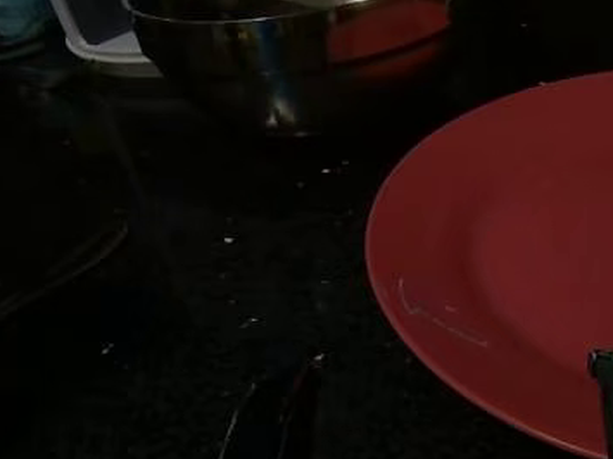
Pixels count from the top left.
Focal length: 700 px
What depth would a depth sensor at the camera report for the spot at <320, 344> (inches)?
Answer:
8.5 inches.
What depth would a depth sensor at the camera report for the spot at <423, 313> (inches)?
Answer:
7.8 inches.
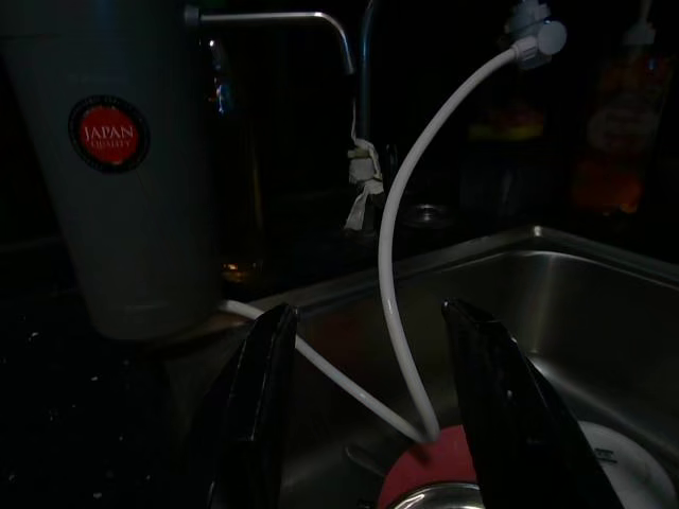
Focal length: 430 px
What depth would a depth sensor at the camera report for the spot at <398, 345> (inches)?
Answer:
12.7 inches.
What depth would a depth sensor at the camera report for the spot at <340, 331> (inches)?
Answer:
18.0 inches.
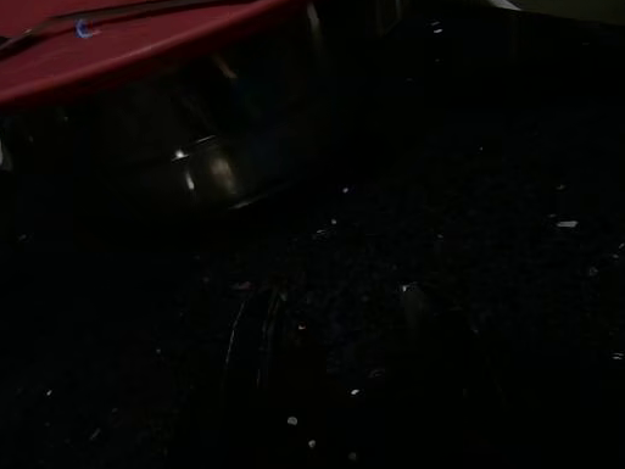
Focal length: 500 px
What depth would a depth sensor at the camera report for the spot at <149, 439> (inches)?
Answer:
4.4 inches.
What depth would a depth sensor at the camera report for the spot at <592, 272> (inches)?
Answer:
4.5 inches.
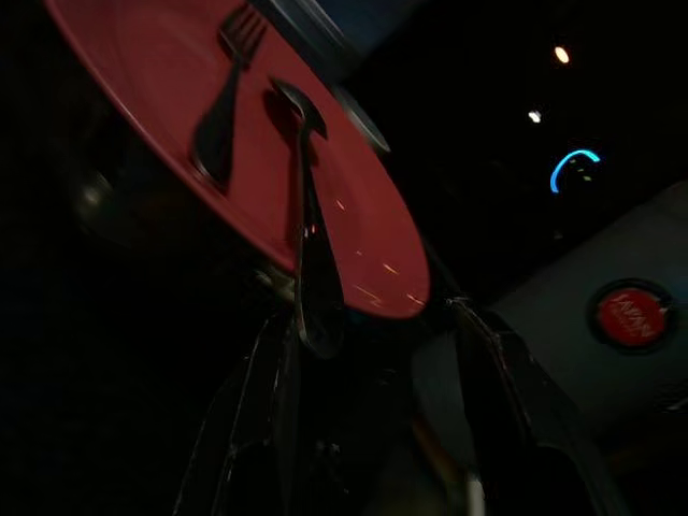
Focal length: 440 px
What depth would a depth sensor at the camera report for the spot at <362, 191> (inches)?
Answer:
10.9 inches.
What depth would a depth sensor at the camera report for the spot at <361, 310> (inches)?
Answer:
6.4 inches.
